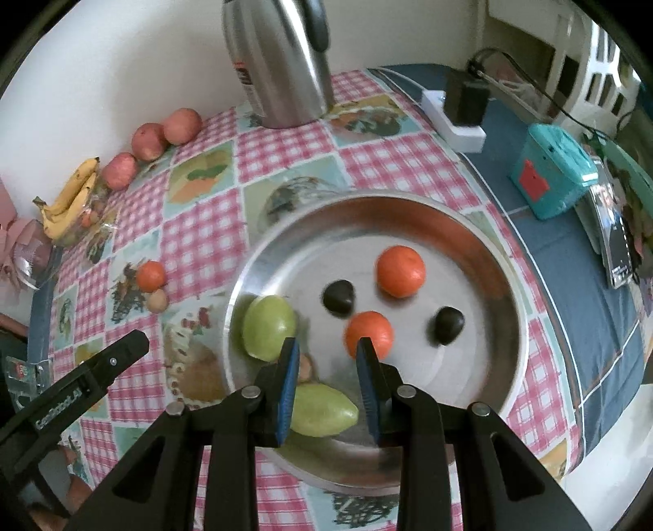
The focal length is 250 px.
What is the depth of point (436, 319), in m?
0.173
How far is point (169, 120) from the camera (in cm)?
30.8
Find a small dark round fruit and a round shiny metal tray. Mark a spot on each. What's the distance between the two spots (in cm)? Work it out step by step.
Small dark round fruit: pixel (338, 295), depth: about 18.9 cm
Round shiny metal tray: pixel (336, 238), depth: about 22.0 cm
Offset across the image: about 4.9 cm
Depth offset = 22.0 - 18.9 = 3.1 cm
Straight-line distance = sqrt(offset across the image^2 + depth offset^2) = sqrt(4.9^2 + 3.1^2) = 5.8 cm
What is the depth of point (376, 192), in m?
0.200
